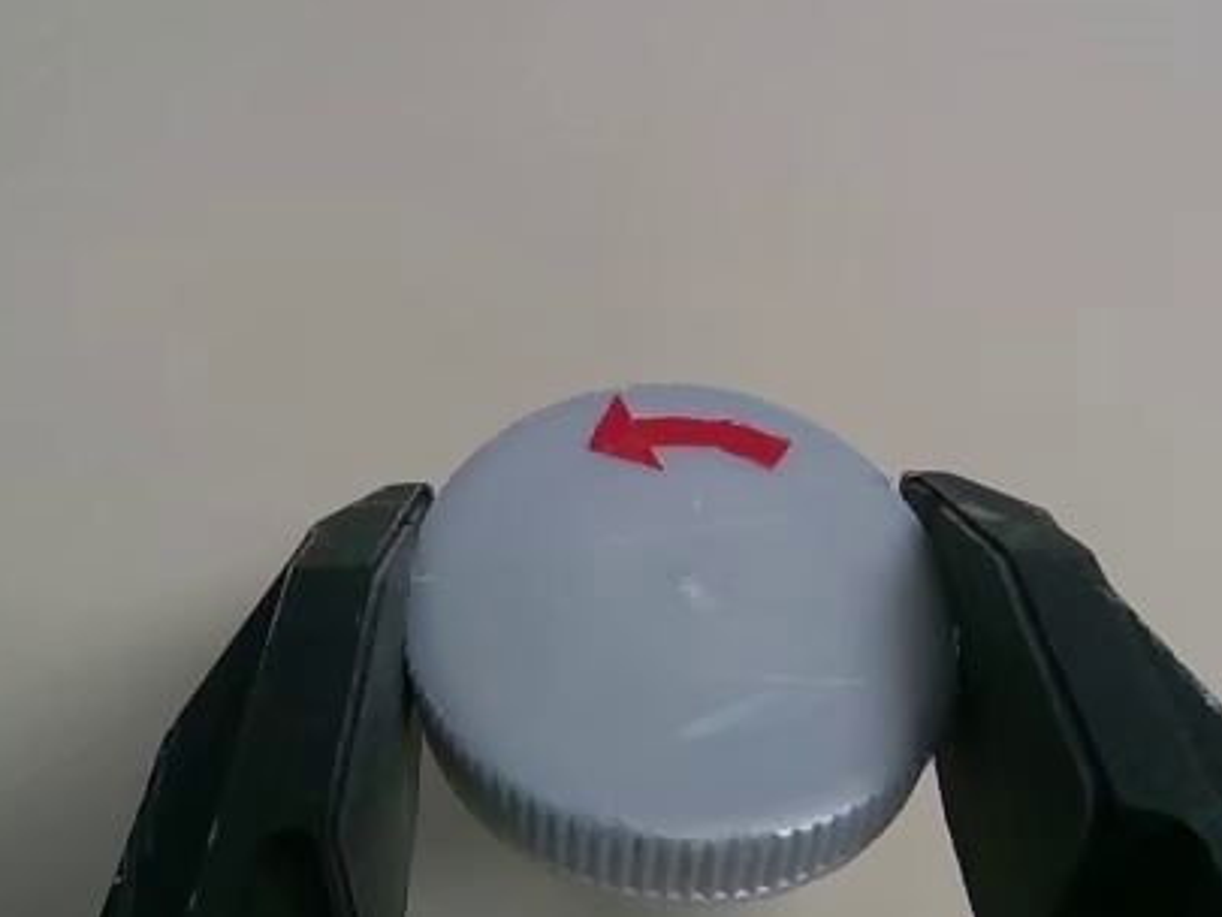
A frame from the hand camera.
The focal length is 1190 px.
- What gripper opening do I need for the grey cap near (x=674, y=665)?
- Somewhere near 4.8 centimeters.
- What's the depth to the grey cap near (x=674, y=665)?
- It's roughly 10.2 centimeters from the lens.
